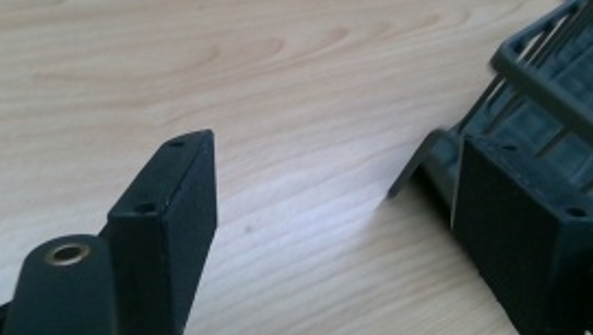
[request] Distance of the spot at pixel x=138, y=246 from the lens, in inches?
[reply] Approximately 2.8 in.
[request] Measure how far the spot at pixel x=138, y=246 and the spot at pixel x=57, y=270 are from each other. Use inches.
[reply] Approximately 0.5 in.
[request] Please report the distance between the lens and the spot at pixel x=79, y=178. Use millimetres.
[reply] Approximately 214 mm.
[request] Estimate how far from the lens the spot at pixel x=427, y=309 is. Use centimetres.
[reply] Approximately 22.2 cm.
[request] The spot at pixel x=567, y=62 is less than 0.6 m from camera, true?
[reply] Yep.
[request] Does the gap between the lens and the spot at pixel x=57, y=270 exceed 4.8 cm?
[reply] Yep.
